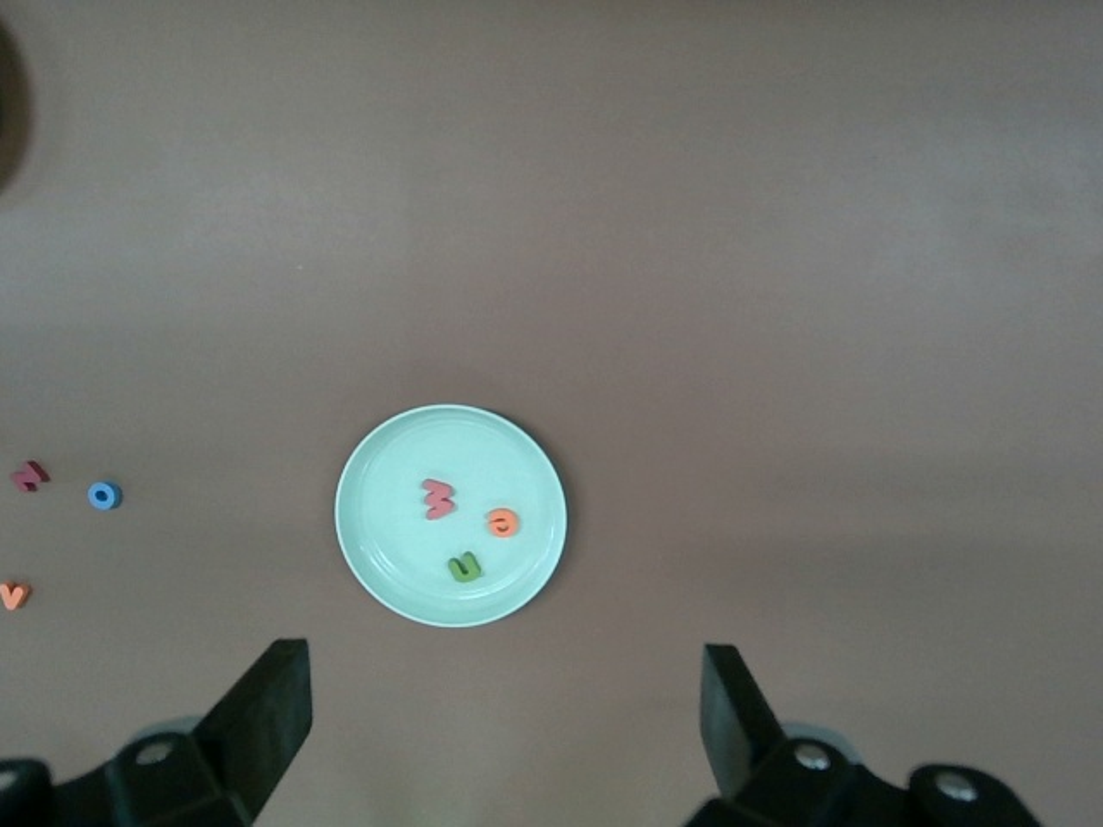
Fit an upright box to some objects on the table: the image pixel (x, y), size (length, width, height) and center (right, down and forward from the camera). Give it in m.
turquoise plate: [504, 536]; [0.194, 0.194, 0.019]; [-0.087, 0.091, 0.586] m

